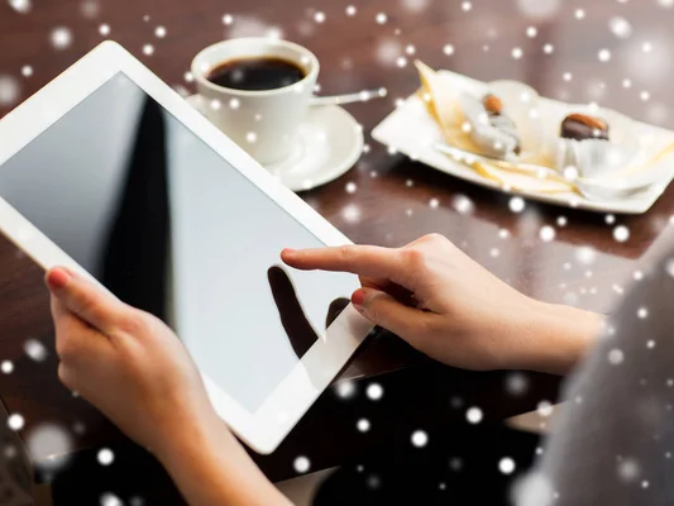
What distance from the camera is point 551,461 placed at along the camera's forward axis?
579mm

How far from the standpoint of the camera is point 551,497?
0.56m

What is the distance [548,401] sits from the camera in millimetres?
836

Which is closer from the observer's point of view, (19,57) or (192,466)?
(192,466)

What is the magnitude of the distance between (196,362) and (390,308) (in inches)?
6.8

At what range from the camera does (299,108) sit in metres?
0.94

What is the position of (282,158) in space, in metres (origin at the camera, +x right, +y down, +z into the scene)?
(-0.06, -0.10, 0.96)

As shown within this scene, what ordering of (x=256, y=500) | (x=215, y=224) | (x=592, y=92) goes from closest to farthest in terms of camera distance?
1. (x=256, y=500)
2. (x=215, y=224)
3. (x=592, y=92)

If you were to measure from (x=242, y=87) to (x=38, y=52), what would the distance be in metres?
0.34

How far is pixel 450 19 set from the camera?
3.99 feet

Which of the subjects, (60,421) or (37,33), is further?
(37,33)

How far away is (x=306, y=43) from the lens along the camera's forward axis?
3.78ft

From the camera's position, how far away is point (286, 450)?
0.76 meters

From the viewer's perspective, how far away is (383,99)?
1063mm

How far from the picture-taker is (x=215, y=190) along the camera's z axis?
820 mm

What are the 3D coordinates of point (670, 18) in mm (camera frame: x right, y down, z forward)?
(473, -332, 1239)

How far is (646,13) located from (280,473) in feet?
2.85

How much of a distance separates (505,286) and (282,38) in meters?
0.54

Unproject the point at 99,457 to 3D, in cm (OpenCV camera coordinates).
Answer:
(-19, 16, 68)

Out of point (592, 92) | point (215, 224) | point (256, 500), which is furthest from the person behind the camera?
point (592, 92)

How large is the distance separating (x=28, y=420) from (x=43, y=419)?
1cm

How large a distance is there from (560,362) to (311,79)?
0.39 m
